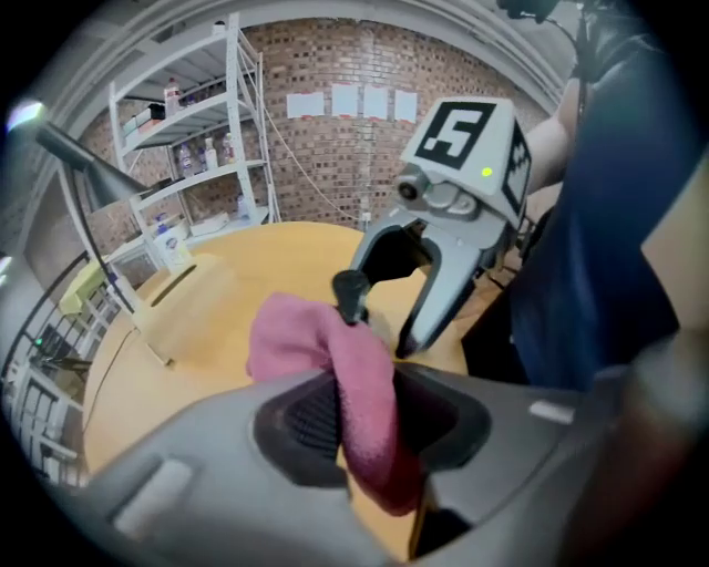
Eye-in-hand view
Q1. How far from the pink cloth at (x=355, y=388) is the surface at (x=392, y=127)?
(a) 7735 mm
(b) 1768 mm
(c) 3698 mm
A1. b

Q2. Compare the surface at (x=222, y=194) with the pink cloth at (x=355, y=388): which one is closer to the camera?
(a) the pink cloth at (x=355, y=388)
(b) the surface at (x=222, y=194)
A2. a

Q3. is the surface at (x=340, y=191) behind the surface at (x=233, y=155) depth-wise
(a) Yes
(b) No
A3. a

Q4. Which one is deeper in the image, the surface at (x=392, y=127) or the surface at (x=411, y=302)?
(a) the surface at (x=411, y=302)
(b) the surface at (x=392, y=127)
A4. b

